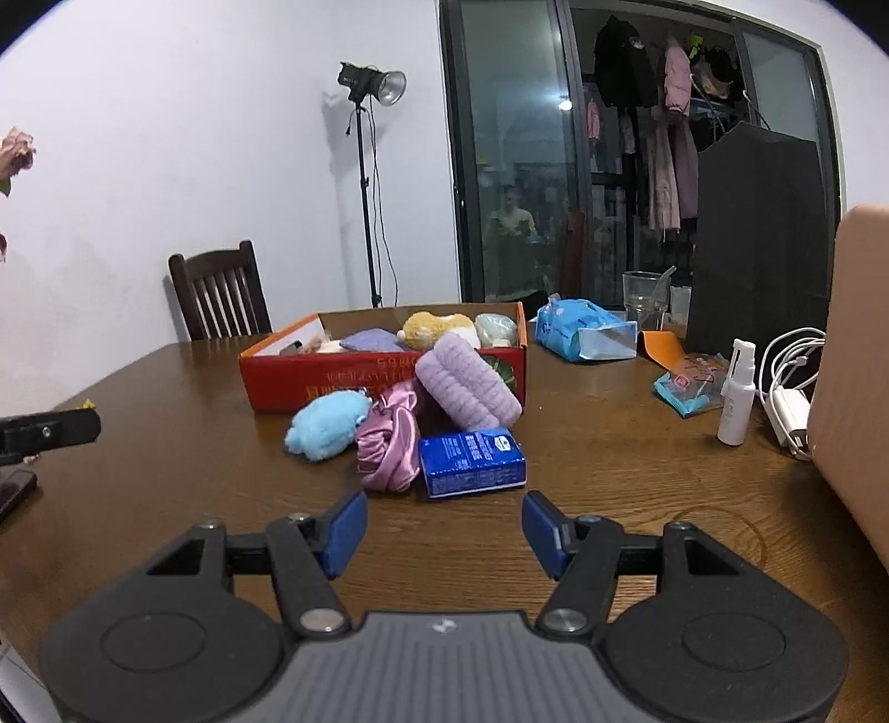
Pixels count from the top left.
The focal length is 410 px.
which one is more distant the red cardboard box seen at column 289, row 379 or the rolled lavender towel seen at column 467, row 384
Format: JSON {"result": "red cardboard box"}
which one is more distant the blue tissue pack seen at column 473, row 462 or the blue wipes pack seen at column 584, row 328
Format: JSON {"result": "blue wipes pack"}
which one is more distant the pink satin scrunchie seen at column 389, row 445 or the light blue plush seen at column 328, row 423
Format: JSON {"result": "light blue plush"}
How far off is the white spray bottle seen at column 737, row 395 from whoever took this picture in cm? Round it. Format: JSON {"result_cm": 30}
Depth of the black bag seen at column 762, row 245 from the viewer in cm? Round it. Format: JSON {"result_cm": 34}
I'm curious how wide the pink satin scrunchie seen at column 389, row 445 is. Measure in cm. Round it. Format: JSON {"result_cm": 5}
